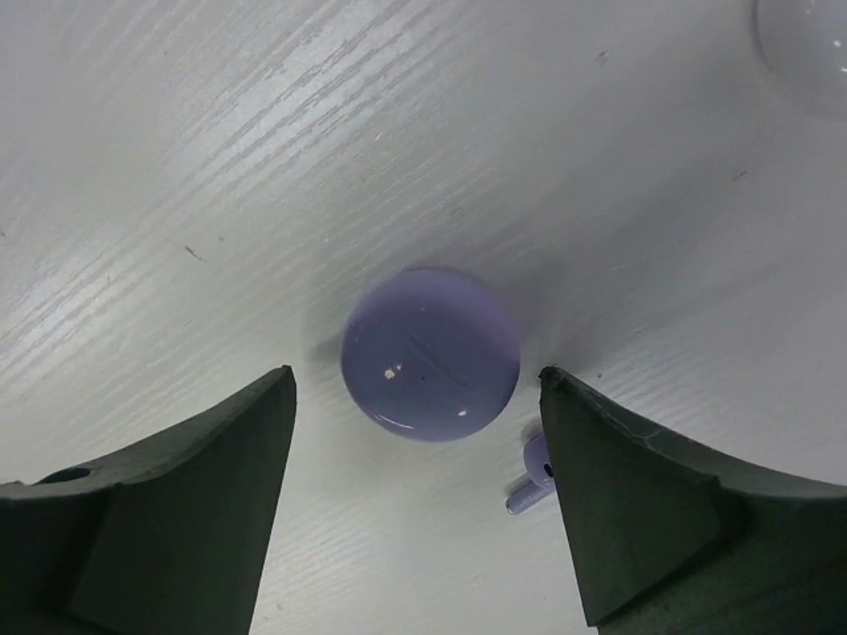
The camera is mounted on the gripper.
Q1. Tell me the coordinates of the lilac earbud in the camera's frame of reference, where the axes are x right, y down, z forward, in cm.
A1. (3.2, 4.7, 15.3)

